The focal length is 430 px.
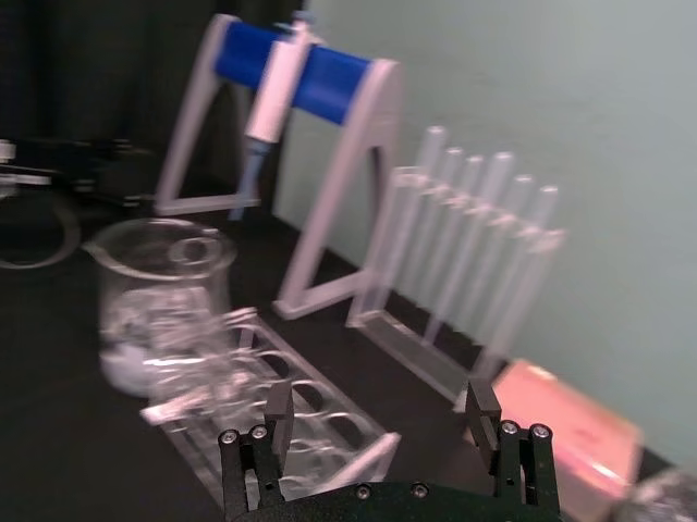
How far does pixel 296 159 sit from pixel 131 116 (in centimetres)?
37.4

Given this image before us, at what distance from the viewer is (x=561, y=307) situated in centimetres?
73.6

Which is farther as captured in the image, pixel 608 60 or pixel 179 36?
pixel 179 36

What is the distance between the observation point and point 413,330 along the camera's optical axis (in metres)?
0.516

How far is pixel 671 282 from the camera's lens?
0.624 m

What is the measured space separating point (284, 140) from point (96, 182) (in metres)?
0.644

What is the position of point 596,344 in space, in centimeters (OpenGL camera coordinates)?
(41.6, -13.8, -71.3)

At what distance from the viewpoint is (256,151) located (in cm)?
47.9

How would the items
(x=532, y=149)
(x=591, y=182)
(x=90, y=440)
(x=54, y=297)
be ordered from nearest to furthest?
(x=90, y=440), (x=54, y=297), (x=591, y=182), (x=532, y=149)

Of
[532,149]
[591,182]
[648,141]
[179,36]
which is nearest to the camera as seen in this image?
[648,141]

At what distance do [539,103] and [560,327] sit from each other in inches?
15.00

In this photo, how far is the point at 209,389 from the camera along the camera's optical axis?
0.341 metres

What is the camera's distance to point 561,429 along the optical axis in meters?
0.341

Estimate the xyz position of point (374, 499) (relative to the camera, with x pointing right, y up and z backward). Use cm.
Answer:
(0.7, -6.1, -10.8)

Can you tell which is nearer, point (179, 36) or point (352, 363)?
point (352, 363)

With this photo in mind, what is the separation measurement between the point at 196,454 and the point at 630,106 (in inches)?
27.49

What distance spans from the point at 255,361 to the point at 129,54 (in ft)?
2.314

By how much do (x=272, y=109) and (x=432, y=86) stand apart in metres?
0.445

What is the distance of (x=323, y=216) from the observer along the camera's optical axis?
0.438 meters

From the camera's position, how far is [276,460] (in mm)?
142

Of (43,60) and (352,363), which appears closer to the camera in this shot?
(352,363)

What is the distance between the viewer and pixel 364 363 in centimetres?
44.3

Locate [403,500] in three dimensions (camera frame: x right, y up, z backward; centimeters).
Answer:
(1.4, -6.1, -10.8)
